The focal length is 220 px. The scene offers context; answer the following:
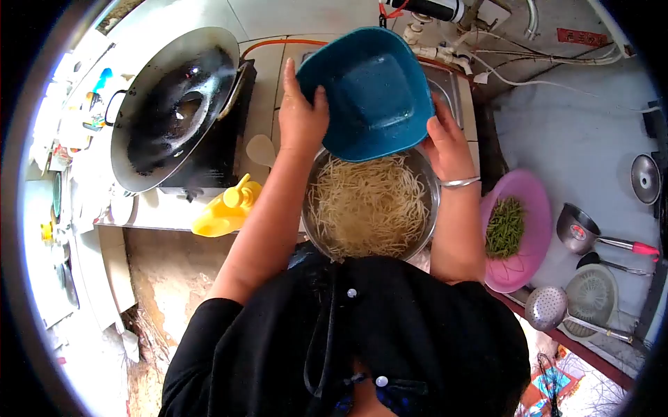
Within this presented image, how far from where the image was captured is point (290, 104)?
25.8cm

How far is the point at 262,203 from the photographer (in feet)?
0.859

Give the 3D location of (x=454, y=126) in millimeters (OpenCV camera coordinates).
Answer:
(142, -122, 251)

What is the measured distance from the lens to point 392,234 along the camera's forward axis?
487 millimetres

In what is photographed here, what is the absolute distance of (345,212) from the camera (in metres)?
0.471

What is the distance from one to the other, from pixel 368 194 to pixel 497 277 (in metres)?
0.449

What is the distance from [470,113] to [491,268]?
1.588 ft

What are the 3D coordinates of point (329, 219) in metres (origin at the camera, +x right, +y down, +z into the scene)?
(-0.046, 0.009, 0.466)

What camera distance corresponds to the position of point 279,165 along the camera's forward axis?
0.904 ft

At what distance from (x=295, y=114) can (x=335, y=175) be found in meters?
0.212

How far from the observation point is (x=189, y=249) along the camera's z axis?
52.52 inches

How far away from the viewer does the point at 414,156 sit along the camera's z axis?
1.559ft

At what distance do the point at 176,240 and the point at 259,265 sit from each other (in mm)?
1560

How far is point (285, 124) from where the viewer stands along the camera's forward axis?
0.902ft

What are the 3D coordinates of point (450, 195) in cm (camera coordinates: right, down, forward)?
(15.2, -3.0, 30.4)

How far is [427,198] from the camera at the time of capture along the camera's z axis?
0.485m
